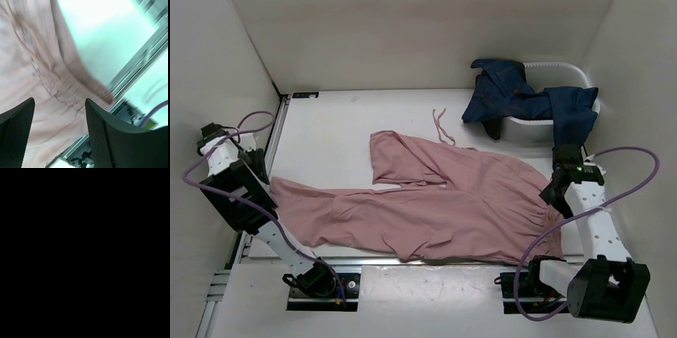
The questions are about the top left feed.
L/R offset to the gathered waistband at (93, 84) from the tips? Measure in cm. Return JSON. Positive means right. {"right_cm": 5.9}
Forward gap along the gripper's pointing direction between gripper tips and the gathered waistband at (93, 84)? Measure in cm. Return JSON. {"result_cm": 8.7}
